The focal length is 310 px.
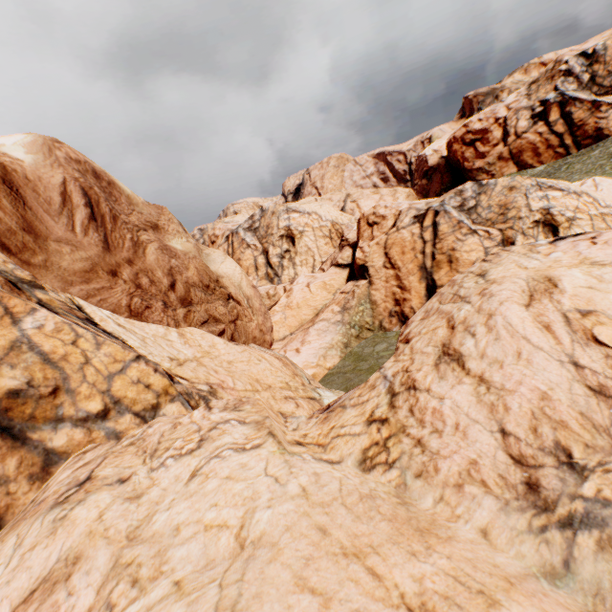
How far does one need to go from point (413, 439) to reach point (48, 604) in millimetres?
3551

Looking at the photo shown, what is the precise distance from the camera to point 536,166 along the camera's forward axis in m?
47.4

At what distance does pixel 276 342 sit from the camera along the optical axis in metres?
21.8

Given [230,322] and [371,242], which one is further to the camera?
[371,242]

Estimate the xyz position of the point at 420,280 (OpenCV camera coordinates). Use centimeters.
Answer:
(705, -156, 1889)

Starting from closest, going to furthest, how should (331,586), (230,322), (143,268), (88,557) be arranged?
(331,586)
(88,557)
(143,268)
(230,322)

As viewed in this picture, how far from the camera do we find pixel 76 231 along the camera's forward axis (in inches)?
386

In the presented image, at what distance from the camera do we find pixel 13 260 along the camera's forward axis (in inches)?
324

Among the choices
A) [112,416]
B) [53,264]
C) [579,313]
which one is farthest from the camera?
[53,264]

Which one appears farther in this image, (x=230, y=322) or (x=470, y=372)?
(x=230, y=322)

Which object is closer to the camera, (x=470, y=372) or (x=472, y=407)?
(x=472, y=407)

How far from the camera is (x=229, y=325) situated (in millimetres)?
15484

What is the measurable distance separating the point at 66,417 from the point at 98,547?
3035mm

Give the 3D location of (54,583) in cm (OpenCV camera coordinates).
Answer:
(-217, 240, 264)

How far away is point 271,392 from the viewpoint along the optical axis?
11023 mm

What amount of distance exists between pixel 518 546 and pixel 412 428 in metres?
1.28

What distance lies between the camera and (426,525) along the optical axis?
250 centimetres

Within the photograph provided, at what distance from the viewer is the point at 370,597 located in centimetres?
195

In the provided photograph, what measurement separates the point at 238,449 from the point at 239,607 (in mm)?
1521

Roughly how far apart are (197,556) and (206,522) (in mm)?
245

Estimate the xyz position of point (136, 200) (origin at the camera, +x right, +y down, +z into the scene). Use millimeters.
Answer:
(-7848, -4886, 14148)

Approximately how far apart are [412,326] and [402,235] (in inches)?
681

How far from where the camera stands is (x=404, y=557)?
85.8 inches
